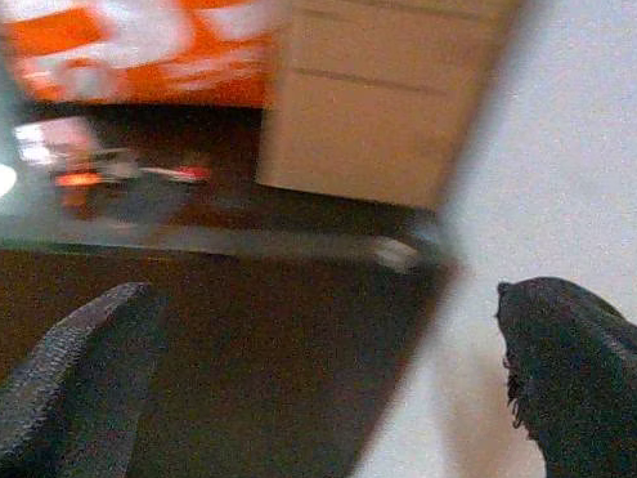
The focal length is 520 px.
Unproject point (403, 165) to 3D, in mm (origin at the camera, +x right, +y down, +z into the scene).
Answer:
(75, -65, 469)

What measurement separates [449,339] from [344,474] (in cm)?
45.0

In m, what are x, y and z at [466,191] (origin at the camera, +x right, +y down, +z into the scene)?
(0.132, -0.043, 0.477)

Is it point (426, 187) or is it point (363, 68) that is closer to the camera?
point (363, 68)

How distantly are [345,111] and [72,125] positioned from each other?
0.933ft

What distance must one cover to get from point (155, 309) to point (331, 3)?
0.325 meters

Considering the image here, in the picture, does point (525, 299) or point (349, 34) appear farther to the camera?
point (349, 34)

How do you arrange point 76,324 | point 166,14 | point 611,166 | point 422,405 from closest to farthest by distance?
point 76,324, point 611,166, point 166,14, point 422,405

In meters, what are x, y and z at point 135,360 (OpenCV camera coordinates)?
(-0.031, 0.020, 0.086)

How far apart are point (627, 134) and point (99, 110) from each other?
476 mm

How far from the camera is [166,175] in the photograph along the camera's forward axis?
0.479 metres

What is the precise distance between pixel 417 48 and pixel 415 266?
0.594 feet

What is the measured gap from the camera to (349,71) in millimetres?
403

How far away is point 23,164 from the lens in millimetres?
472

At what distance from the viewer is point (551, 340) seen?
0.088 meters

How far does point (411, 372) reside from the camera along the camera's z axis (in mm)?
604

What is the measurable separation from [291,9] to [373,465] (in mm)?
632

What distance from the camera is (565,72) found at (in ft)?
1.148

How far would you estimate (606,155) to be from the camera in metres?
0.305

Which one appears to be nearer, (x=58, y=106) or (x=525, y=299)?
(x=525, y=299)

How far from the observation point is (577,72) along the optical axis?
33.8 centimetres

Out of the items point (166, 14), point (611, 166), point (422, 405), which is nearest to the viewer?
point (611, 166)

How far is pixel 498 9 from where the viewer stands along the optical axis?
375mm
